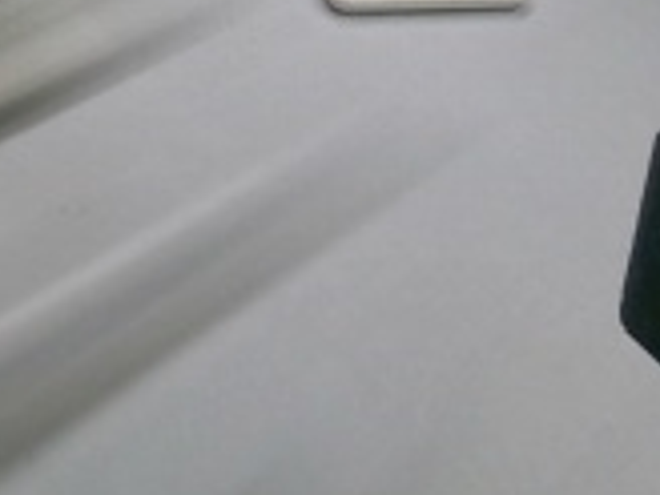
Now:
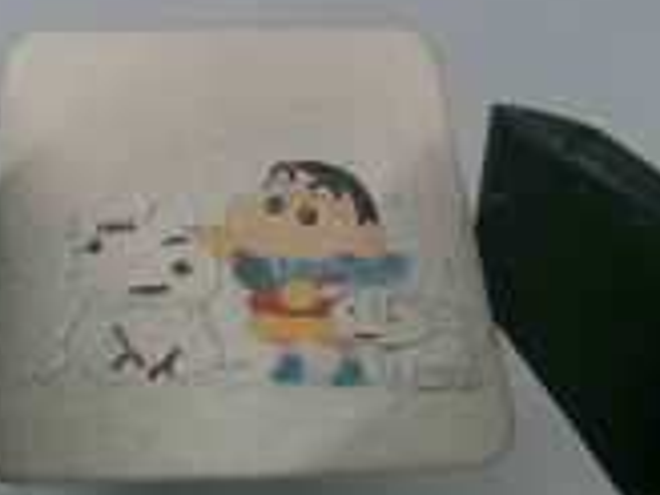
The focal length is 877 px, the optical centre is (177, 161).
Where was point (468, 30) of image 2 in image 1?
out of view
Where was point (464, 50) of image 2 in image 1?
out of view
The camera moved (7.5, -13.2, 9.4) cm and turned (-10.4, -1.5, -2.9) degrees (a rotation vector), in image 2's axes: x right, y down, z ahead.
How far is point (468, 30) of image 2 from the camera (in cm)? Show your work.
Match in image 1: out of view, so can't triangulate
Depth ≈ 18.5 cm
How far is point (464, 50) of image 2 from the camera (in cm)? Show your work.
Match in image 1: out of view, so can't triangulate
Depth ≈ 18.2 cm
